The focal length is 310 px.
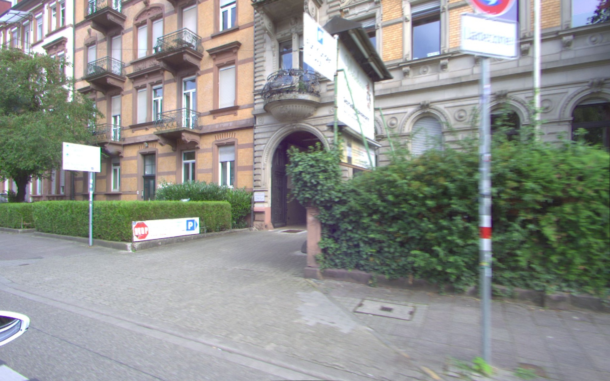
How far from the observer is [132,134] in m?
18.1

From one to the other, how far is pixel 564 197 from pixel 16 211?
18253 mm

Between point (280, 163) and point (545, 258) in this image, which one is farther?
point (280, 163)

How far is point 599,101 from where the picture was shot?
8.71 metres

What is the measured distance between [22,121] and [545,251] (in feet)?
64.1

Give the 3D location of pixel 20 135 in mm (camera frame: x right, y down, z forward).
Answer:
(-12785, -2648, 13995)

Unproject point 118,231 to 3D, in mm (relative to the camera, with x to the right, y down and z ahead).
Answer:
(-5421, 987, 9076)

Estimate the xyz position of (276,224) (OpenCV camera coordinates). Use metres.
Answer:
(-1.31, 1.22, 14.12)

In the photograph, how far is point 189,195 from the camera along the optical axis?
13.4m

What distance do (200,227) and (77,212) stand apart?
154 inches

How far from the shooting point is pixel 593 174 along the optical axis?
3879 millimetres

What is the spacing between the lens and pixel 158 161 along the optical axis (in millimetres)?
16977

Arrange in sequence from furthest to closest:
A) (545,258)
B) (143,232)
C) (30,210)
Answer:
(30,210)
(143,232)
(545,258)

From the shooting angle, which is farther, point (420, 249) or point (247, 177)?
point (247, 177)

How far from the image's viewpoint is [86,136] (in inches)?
629

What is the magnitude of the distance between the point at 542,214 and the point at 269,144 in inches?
418

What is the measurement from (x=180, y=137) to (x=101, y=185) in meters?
7.46

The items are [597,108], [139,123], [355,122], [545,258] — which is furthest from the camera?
[139,123]

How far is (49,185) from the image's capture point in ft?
72.9

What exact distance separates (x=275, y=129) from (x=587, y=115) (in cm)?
1115

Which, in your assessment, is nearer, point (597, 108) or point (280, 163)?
point (597, 108)

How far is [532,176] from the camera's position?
4143 millimetres

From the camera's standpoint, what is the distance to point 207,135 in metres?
15.3
